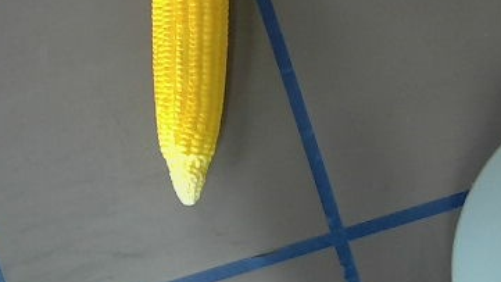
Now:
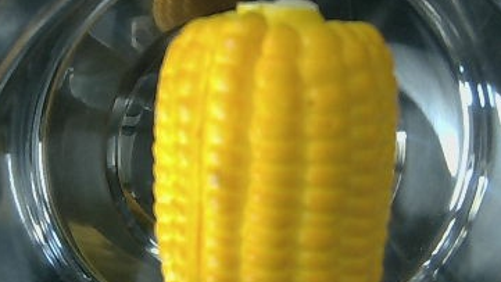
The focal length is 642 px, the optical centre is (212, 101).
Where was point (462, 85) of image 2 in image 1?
out of view
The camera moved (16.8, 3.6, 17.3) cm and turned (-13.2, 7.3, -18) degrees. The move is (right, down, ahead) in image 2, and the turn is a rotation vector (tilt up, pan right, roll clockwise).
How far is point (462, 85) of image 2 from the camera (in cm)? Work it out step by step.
Same point in image 1: out of view, so can't triangulate
Depth ≈ 26.3 cm
